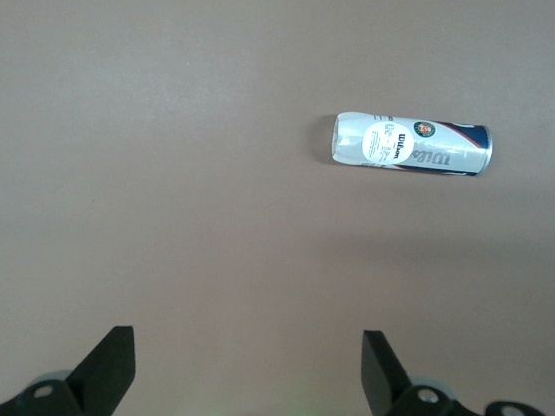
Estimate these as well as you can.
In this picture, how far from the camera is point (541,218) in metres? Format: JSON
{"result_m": 0.622}
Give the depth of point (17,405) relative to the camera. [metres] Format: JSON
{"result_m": 0.100}
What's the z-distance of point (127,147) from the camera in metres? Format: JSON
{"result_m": 0.619}
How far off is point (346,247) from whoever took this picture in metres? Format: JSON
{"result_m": 0.640}
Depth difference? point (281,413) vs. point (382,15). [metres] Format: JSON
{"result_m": 0.132}
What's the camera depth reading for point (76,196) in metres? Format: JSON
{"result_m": 0.637}
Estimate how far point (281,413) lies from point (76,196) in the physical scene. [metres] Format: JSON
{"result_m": 0.525}
